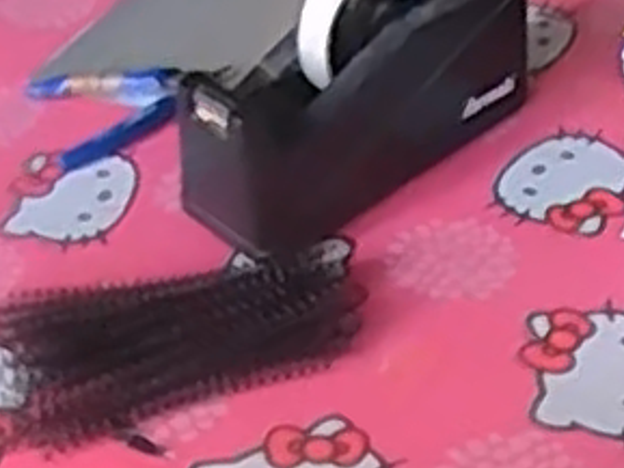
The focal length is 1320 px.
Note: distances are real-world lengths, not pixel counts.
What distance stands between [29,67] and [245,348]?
1.097 ft

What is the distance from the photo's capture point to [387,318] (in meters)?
0.65

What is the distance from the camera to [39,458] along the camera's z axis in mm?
608

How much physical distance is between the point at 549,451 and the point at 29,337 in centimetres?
25.4

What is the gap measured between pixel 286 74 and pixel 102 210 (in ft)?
0.44

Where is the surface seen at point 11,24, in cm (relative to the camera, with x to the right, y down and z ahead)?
(-20.5, -14.4, 91.6)

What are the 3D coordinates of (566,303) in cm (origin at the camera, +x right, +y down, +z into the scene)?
(12.7, 3.4, 64.9)

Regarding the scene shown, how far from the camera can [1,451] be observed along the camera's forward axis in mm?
611

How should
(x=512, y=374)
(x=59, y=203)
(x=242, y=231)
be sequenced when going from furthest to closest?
(x=59, y=203)
(x=242, y=231)
(x=512, y=374)

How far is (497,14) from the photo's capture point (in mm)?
723

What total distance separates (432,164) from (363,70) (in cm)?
8.2

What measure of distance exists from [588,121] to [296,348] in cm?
24.6

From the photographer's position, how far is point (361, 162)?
0.69 metres

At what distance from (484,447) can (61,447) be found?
0.631ft

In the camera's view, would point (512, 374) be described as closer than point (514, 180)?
Yes

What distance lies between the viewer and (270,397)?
0.62m

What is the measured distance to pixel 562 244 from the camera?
68.6cm

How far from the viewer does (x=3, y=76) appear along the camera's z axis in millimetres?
870

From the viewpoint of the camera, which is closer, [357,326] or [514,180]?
[357,326]

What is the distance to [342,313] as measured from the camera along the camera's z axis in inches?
25.02

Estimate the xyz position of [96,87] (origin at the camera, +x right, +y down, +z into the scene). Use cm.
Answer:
(-13.4, -9.1, 82.5)

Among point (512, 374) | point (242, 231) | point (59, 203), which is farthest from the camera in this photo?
point (59, 203)
